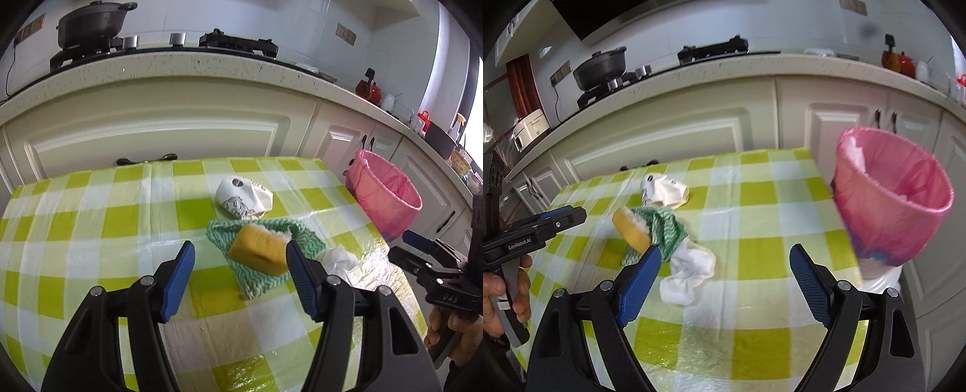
Input: Does the green zigzag cloth near x=305, y=237 appear closer to the camera than the yellow sponge near x=258, y=250 in this picture? Answer in JSON.
Output: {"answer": false}
Input: Calculate the distance from the crumpled white paper cup near x=244, y=197 to the surface at x=198, y=183. I need it in metres. Answer in JSON.
Output: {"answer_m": 0.105}
Input: Quick one: depth of the crumpled white paper cup near x=244, y=197 (metres)? Answer in JSON.
Output: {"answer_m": 0.238}
Input: What's the depth to the surface at x=349, y=201 (metres)? Answer in JSON.
Output: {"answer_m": 0.359}
Input: Tell me if the white tissue wad near x=337, y=258 is beyond 0.1 meters from the camera. Answer in JSON.
Output: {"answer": true}
Input: The speckled counter near x=180, y=65 is how far from the camera (metres)? Answer in JSON.
Output: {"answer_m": 0.212}
